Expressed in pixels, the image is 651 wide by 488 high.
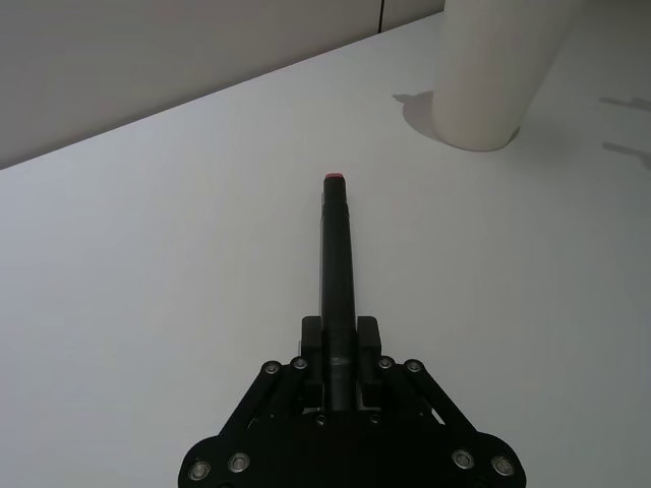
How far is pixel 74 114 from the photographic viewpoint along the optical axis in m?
0.28

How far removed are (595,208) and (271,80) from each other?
0.28 meters

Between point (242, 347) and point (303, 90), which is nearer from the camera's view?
point (242, 347)

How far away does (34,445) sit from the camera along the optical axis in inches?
5.82

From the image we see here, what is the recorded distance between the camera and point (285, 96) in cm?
34.7

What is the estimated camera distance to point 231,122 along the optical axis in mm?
313

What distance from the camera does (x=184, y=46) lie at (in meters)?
0.31

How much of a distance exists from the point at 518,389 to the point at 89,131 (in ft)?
1.06

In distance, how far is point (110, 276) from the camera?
8.06 inches

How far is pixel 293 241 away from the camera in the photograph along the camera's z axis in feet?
0.74

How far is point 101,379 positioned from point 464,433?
144 mm

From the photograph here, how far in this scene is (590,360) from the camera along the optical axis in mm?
180

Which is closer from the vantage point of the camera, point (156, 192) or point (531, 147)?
point (156, 192)

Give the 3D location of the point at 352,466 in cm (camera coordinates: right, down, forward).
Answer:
(0.7, 5.5, 10.0)

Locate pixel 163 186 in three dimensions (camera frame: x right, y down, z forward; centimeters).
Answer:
(-10.4, -3.9, 25.7)

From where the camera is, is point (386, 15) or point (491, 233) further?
point (386, 15)

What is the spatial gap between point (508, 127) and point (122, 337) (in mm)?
276
